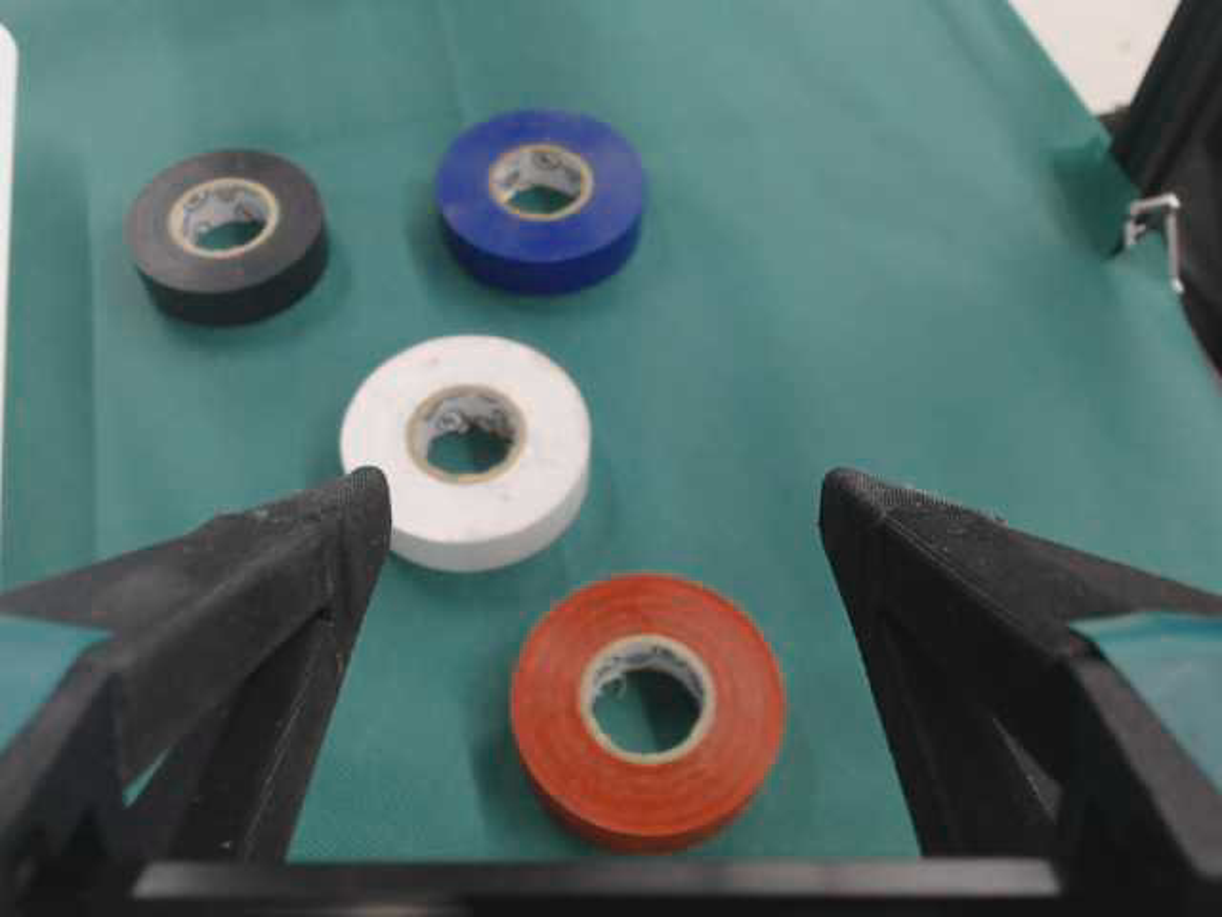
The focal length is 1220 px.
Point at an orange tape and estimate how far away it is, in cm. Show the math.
Location: (638, 803)
Edges: (512, 713), (783, 713)
Size in pixels = 783 - 512 = 271 px
Actual size ~ 7.4 cm
Depth = focal length * actual size / size in pixels = 1220 * 7.4 / 271 = 33.3 cm
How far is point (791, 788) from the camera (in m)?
0.340
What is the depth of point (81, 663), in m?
0.094
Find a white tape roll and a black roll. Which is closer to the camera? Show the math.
White tape roll: at (485, 520), depth ~ 36.2 cm
Black roll: at (235, 285), depth ~ 40.8 cm
Comparison: 36.2 < 40.8
Closer to the camera: white tape roll
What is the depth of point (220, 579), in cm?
11.4
